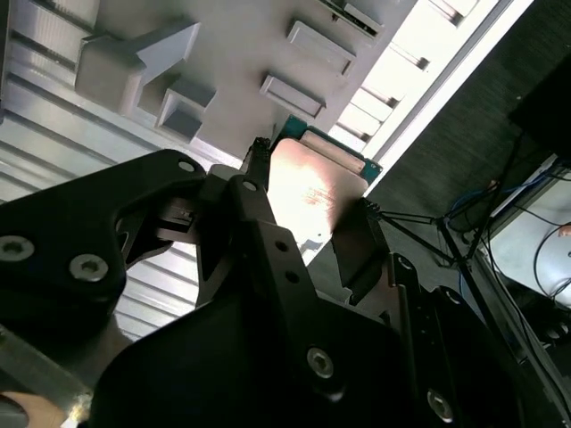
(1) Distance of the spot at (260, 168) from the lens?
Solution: Approx. 12.7 cm
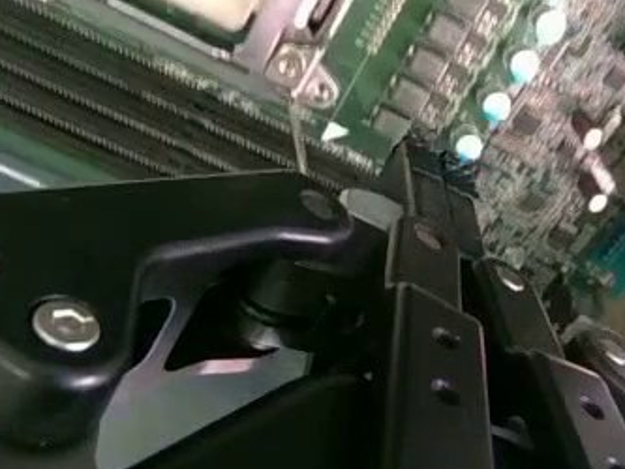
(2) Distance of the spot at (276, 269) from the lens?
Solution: Approx. 10.6 cm
